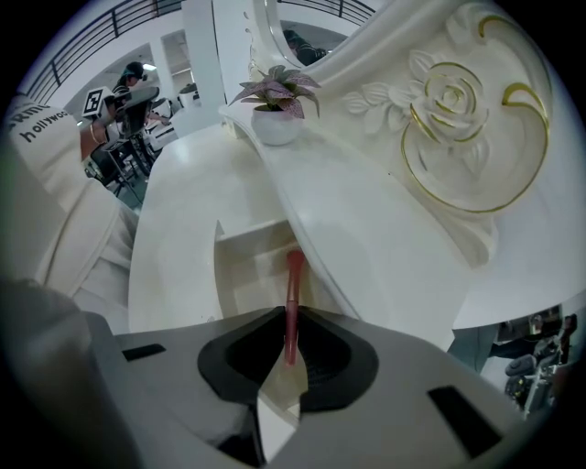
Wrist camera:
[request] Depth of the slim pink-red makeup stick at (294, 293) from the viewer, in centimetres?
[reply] 11.1 centimetres
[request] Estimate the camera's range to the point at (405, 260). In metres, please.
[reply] 0.087 metres
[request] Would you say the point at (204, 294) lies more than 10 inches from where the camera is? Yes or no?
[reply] no
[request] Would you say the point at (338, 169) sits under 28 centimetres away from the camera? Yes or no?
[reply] yes
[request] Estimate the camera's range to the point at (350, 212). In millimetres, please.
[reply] 106 millimetres
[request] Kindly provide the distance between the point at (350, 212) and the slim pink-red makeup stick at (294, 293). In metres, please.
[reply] 0.082 metres
